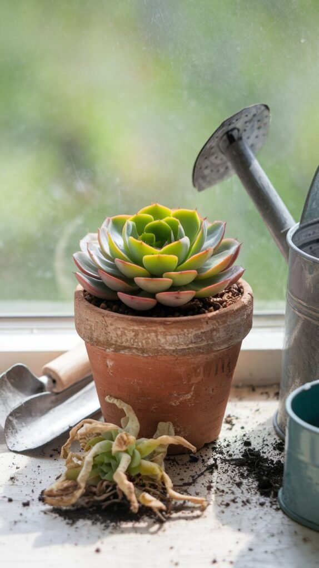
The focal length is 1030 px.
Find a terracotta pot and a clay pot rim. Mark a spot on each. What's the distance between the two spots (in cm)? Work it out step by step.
Terracotta pot: pixel (165, 363), depth ≈ 73.9 cm
Clay pot rim: pixel (187, 319), depth ≈ 72.9 cm
Difference across the image ≈ 3.5 cm
Depth difference = 73.9 - 72.9 = 1.0 cm
Total distance = √(difference across the image² + depth difference²) = √(3.5² + 1.0²) = 3.6 cm
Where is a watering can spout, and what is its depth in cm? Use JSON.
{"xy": [246, 166], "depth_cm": 84.3}
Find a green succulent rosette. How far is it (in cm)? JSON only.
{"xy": [156, 258], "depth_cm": 72.5}
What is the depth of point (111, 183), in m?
0.945
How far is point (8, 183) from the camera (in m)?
0.941
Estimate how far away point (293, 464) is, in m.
0.679
